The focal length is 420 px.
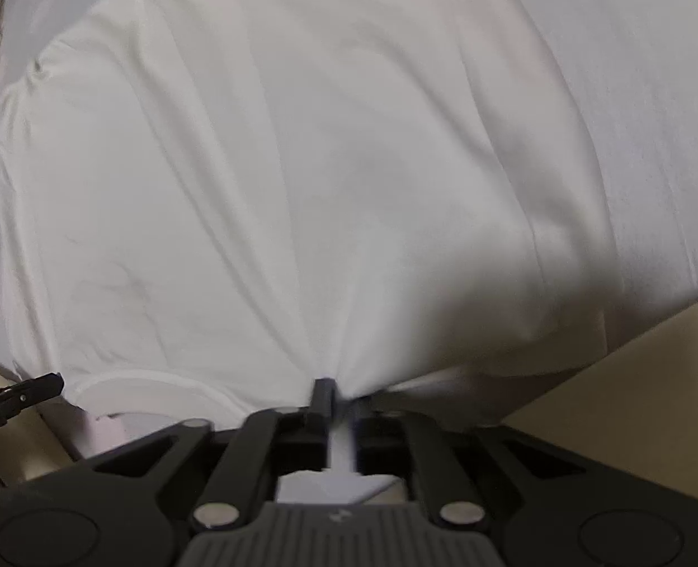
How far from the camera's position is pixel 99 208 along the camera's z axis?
235mm

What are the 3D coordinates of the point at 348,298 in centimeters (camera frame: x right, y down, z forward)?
(0.0, 0.6, 15.7)

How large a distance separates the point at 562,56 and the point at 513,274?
9.3 cm

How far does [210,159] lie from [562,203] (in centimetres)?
15.6

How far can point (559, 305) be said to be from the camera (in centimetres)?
12.6

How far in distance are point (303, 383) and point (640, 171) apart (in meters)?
0.158

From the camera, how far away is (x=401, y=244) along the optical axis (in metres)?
0.147

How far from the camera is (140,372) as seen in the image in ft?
0.717

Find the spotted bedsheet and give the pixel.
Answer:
(684, 85)

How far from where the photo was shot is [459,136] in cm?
13.8

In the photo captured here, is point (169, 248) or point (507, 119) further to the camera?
point (169, 248)

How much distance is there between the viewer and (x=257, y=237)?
174 millimetres

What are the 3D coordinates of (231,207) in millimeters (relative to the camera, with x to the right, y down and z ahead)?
(-50, -33, 173)

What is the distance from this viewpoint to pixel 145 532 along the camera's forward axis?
0.049m

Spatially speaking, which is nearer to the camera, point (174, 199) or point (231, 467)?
point (231, 467)

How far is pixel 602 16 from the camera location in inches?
4.89

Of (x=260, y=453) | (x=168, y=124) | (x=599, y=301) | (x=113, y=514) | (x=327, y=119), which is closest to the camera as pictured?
(x=113, y=514)

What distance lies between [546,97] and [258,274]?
13.3 cm
